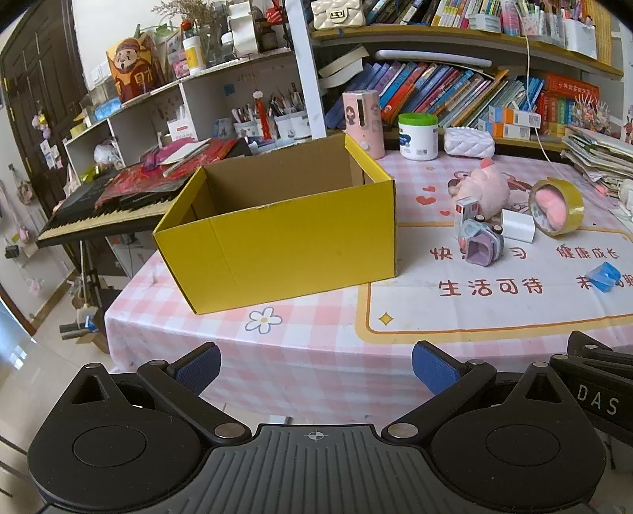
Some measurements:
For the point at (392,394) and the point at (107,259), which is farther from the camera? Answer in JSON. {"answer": "point at (107,259)"}
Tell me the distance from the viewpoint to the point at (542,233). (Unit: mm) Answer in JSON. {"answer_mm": 345}
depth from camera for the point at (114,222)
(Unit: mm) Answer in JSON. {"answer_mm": 635}
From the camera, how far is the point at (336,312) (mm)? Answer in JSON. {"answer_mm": 302}
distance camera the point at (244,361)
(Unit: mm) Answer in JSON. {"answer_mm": 312}
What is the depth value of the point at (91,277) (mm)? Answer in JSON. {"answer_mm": 1067}
